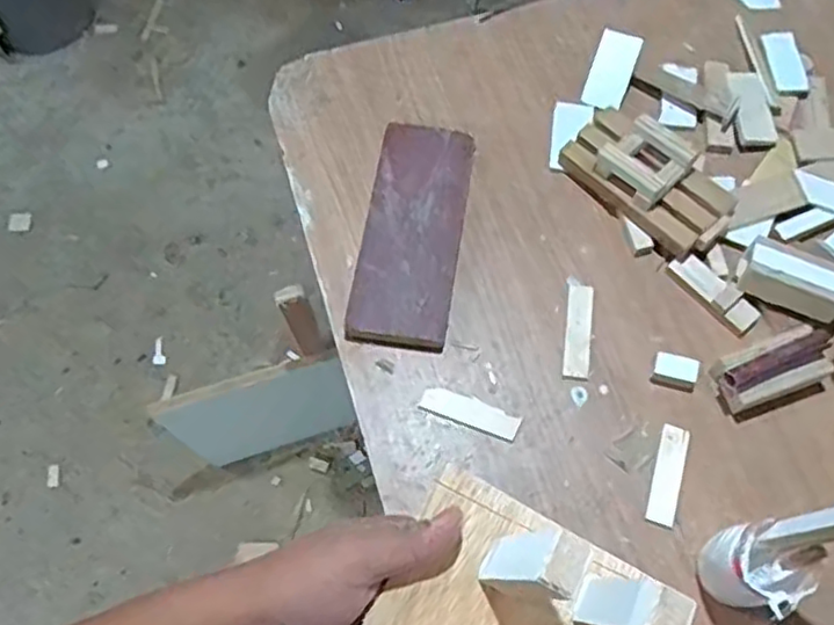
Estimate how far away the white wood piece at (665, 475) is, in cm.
63.1
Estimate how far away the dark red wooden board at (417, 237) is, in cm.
70.1
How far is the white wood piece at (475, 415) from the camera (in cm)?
64.8
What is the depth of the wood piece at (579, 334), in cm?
67.9
